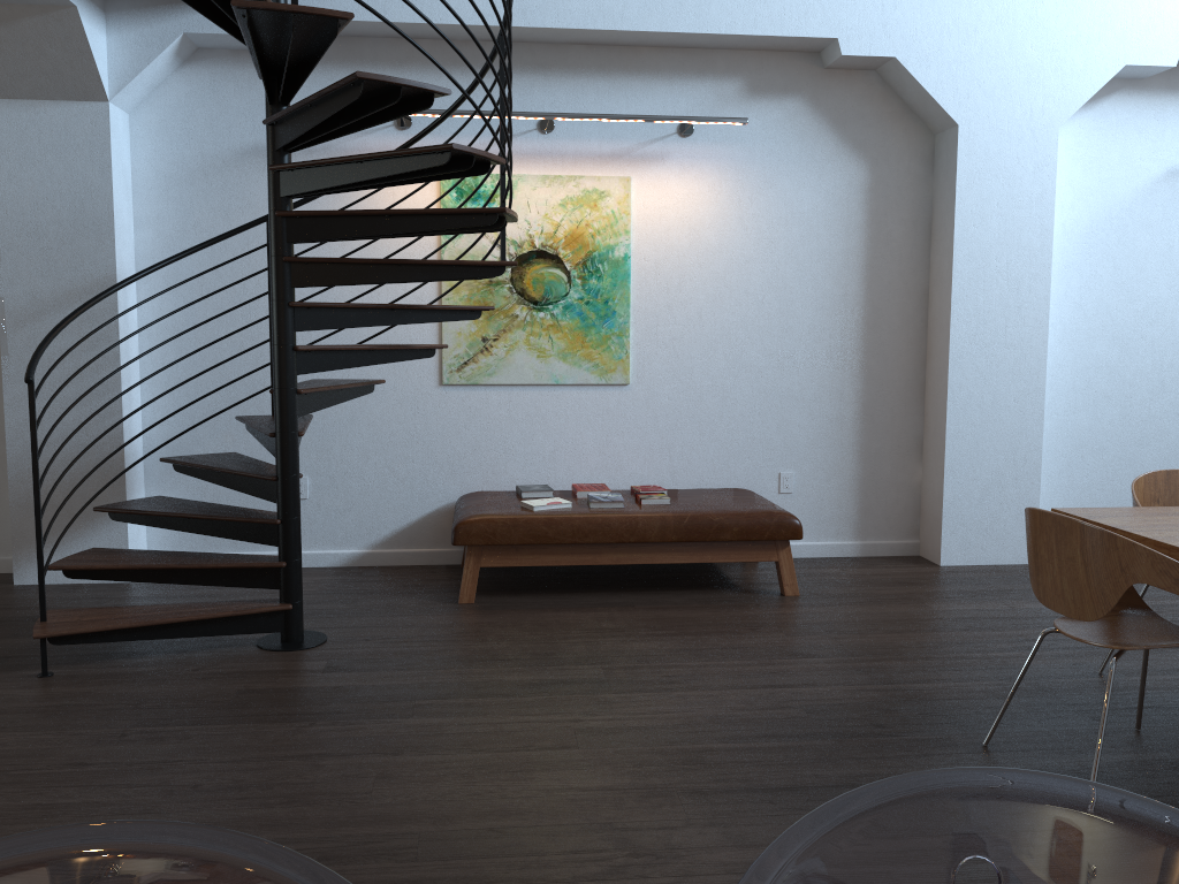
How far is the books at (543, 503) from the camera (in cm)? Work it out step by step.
Endpoints: (521, 506), (572, 502)
True span ~ 26.8 cm
Span in the image = sqrt((572 - 521)**2 + (506 - 502)**2) = 51 px
Focal length ~ 1020 px
Depth = focal length * true span / span in the image = 1020 * 26.8 / 51 = 536.0 cm
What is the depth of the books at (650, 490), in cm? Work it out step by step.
Endpoints: (630, 490), (666, 489)
True span ~ 20.4 cm
Span in the image = sqrt((666 - 630)**2 + (490 - 489)**2) = 36 px
Depth = focal length * true span / span in the image = 1020 * 20.4 / 36 = 578.0 cm
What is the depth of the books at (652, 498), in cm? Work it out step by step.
Endpoints: (636, 500), (670, 498)
True span ~ 18.4 cm
Span in the image = sqrt((670 - 636)**2 + (500 - 498)**2) = 34 px
Depth = focal length * true span / span in the image = 1020 * 18.4 / 34 = 552.0 cm
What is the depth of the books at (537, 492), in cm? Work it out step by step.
Endpoints: (516, 492), (553, 491)
True span ~ 20.8 cm
Span in the image = sqrt((553 - 516)**2 + (492 - 491)**2) = 37 px
Depth = focal length * true span / span in the image = 1020 * 20.8 / 37 = 573.4 cm
